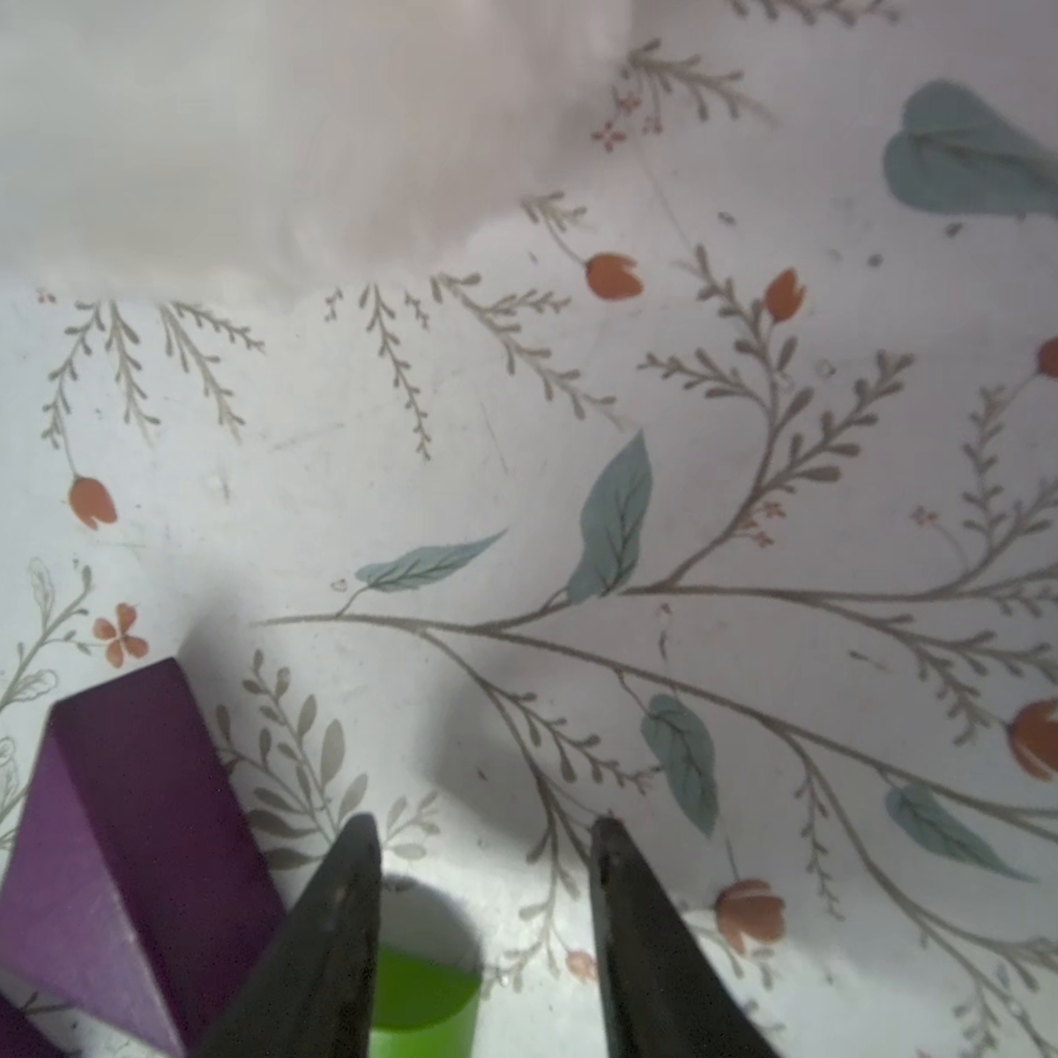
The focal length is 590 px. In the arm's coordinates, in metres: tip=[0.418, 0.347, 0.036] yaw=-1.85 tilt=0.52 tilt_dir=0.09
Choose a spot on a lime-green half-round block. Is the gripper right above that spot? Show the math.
Lime-green half-round block: at (423, 994)
Going straight down, the gripper lands at: (503, 815)
Error right in the picture: about -0.014 m
Error up in the picture: about -0.029 m
Picture right, in the arm's axes = (cos(yaw), sin(yaw)) = (cos(-1.85), sin(-1.85)) = (-0.276, -0.961)
Picture up, in the arm's axes = (-sin(yaw), cos(yaw)) = (0.961, -0.276)
Move = error right * picture right + error up * picture up = -0.014 * (-0.276, -0.961) + (-0.029) * (0.961, -0.276) = (-0.024, 0.021) m
New position = tip + move = (0.418, 0.347) + (-0.024, 0.021) = (0.394, 0.368) m
Length of the move = sqrt((-0.024)^2 + 0.021^2) = 0.032 m
Lined up (within 0.02 m)? 0.032 >= 0.02, so no
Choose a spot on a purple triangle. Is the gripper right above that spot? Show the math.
Purple triangle: at (135, 916)
Going straight down, the gripper lands at: (503, 815)
Error right in the picture: about -0.051 m
Error up in the picture: about -0.006 m
Picture right, in the arm's axes = (cos(yaw), sin(yaw)) = (cos(-1.85), sin(-1.85)) = (-0.276, -0.961)
Picture up, in the arm's axes = (-sin(yaw), cos(yaw)) = (0.961, -0.276)
Move = error right * picture right + error up * picture up = -0.051 * (-0.276, -0.961) + (-0.006) * (0.961, -0.276) = (0.008, 0.051) m
New position = tip + move = (0.418, 0.347) + (0.008, 0.051) = (0.426, 0.398) m
Length of the move = sqrt(0.008^2 + 0.051^2) = 0.052 m
Lined up (within 0.02 m)? 0.052 >= 0.02, so no
